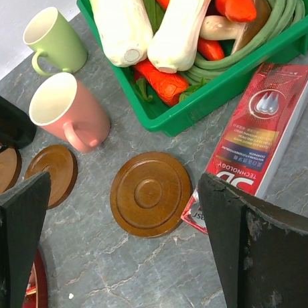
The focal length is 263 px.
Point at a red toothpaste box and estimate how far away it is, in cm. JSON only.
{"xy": [255, 136], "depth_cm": 26.1}
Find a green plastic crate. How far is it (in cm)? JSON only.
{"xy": [263, 49], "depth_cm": 27.0}
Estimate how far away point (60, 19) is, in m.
0.445
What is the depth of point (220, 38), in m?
0.329
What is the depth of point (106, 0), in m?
0.348
